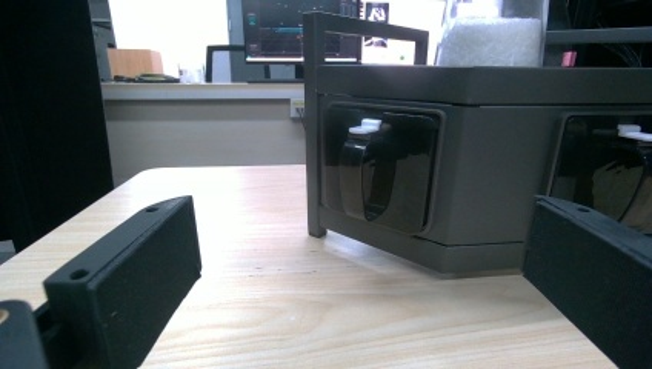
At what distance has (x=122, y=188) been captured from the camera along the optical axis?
1.371ft

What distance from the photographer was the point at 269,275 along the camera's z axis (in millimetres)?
228

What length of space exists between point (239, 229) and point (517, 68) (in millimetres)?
242

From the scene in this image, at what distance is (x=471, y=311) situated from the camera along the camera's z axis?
0.193 metres

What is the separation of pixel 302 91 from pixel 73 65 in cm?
85.7

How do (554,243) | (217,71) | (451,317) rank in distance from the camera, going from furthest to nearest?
(217,71), (451,317), (554,243)

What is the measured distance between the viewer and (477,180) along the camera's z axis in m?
0.199

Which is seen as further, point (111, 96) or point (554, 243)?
point (111, 96)

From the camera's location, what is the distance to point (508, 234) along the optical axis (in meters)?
0.216

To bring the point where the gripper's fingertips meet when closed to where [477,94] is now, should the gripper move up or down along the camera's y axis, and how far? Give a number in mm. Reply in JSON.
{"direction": "up", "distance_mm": 57}

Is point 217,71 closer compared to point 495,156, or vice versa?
point 495,156

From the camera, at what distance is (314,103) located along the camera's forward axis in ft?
0.787

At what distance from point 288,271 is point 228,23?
375.1 cm

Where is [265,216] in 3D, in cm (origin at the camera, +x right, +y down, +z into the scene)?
(-6.0, 3.0, 33.1)

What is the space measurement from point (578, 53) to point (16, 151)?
6.612 feet

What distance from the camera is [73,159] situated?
3.813ft

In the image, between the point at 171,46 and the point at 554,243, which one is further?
the point at 171,46

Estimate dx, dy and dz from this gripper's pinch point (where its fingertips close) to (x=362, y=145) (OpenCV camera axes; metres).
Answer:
(0.012, -0.031, 0.087)

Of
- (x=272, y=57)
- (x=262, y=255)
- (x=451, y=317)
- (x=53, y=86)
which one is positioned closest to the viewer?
(x=451, y=317)

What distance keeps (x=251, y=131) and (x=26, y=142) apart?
80.5cm

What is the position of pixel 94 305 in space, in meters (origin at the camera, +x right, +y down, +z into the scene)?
(-0.043, 0.022, 0.062)

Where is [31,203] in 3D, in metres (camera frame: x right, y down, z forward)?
(-0.984, 0.061, 1.108)

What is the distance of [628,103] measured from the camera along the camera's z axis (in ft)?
0.656

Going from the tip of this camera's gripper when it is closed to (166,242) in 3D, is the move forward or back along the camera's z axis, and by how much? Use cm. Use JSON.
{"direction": "back", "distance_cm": 3.0}

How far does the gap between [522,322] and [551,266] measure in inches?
5.26

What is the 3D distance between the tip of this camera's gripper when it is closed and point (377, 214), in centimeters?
11.3

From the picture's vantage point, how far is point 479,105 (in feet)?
0.613
